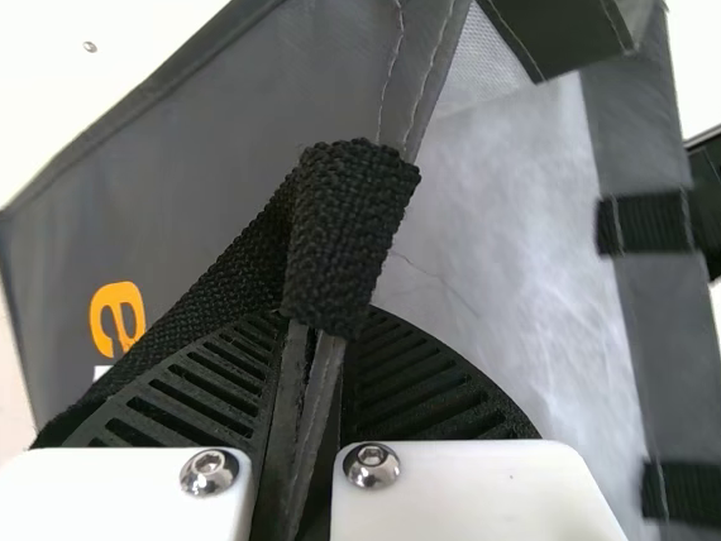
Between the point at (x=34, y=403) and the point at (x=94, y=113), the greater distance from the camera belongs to the point at (x=94, y=113).
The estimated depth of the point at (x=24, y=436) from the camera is 16 inches.
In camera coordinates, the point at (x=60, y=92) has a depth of 21 inches.
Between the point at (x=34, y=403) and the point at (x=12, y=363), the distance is 2 inches.
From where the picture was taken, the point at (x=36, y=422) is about 17 inches away.
